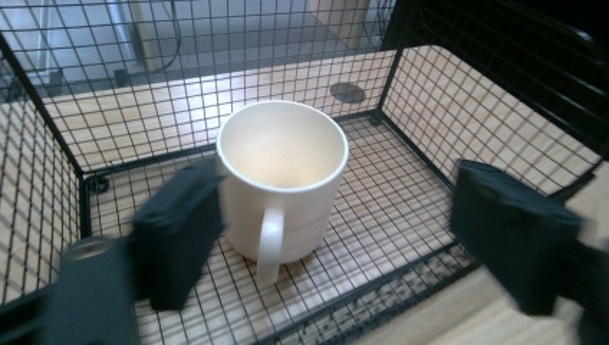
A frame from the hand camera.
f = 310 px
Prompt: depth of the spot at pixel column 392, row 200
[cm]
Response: Approx. 31.3cm.

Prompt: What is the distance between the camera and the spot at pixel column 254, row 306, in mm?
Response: Approx. 238mm.

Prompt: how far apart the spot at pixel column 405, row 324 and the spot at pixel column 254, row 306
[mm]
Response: Approx. 115mm.

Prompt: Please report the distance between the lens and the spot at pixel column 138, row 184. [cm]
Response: Approx. 29.4cm.

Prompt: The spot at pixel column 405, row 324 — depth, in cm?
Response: Approx. 23.5cm.

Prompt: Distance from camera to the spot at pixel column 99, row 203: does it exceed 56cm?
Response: No.

